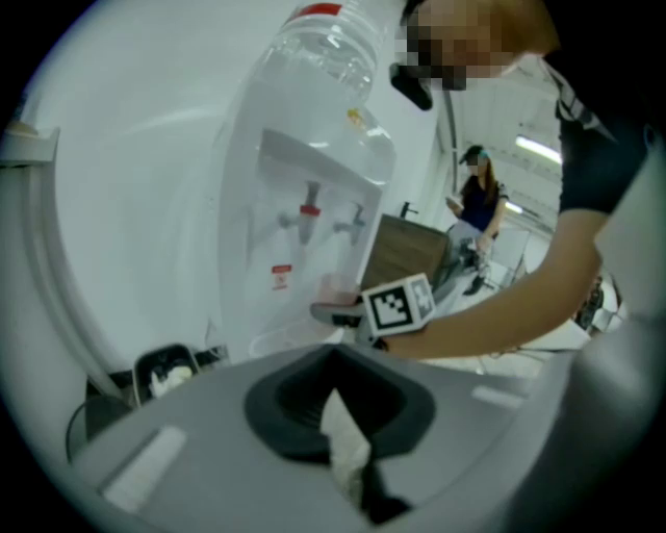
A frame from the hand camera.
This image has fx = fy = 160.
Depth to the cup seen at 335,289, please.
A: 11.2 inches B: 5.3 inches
A
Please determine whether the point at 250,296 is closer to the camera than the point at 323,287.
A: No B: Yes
B
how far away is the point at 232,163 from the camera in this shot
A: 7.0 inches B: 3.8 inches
B
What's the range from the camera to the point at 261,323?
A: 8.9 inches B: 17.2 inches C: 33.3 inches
A
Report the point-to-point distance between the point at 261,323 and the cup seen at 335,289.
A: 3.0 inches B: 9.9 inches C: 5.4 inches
C
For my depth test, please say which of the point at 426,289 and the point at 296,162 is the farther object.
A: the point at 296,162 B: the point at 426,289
B
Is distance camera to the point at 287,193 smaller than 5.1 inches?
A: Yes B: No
B
